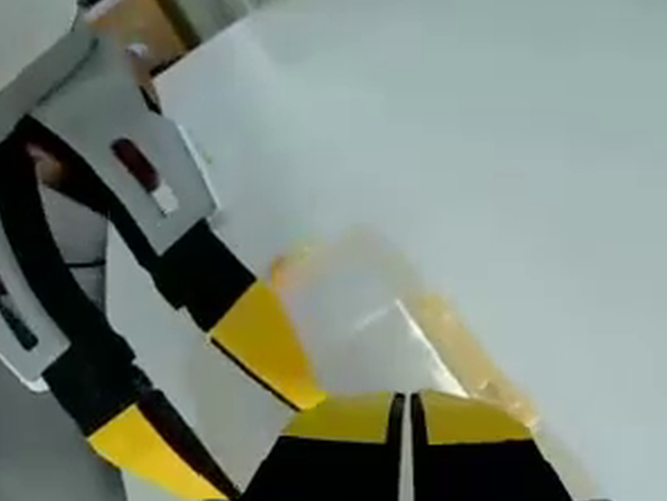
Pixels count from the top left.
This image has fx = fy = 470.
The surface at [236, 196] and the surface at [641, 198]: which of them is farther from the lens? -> surface at [236, 196]
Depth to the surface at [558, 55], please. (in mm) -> 318
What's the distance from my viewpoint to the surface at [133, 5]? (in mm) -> 1612
